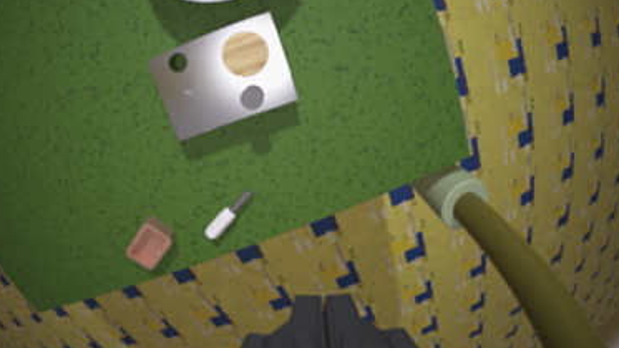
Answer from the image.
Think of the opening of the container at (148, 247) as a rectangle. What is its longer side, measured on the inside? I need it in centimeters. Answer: 7 cm
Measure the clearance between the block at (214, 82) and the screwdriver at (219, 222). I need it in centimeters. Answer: 9 cm
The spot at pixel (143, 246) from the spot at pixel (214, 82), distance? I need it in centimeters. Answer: 28 cm
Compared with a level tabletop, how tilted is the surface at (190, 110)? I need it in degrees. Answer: 0 deg
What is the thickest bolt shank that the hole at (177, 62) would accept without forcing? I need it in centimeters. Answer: 2 cm
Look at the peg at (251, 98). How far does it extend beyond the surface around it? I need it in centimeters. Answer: 2 cm
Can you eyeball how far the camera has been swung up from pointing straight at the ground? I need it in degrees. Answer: 24 deg
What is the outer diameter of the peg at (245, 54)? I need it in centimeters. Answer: 5 cm
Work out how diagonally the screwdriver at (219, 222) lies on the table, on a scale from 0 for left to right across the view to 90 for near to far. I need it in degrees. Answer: 47 deg
